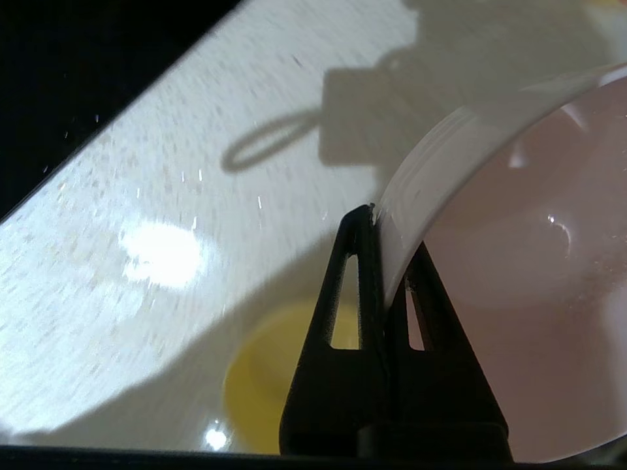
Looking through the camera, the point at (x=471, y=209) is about 15.3 centimeters away.
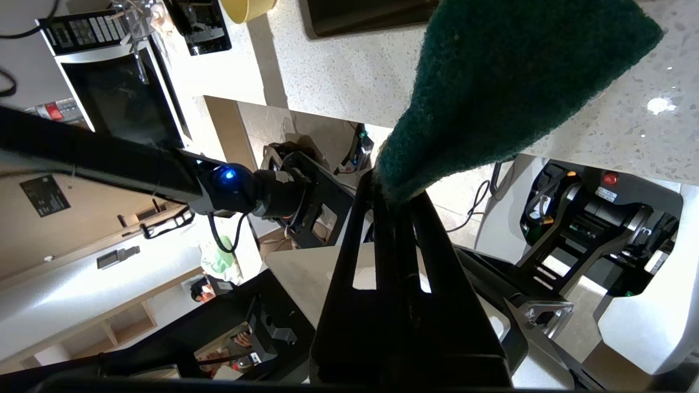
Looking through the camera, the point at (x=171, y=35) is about 101.6 centimeters away.
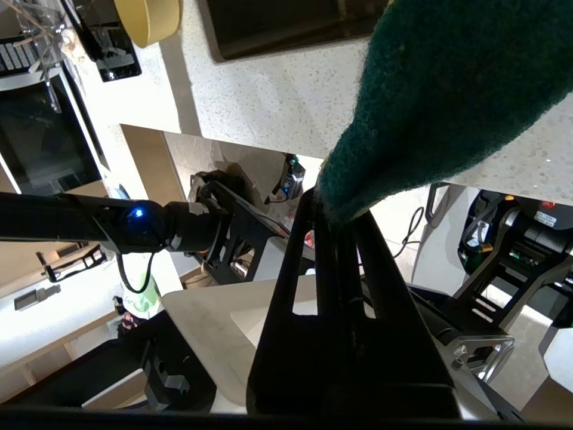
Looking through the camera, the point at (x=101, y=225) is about 53.3 centimeters away.
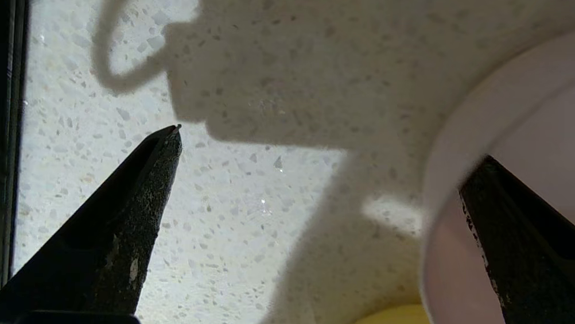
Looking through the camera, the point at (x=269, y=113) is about 14.1 centimeters away.
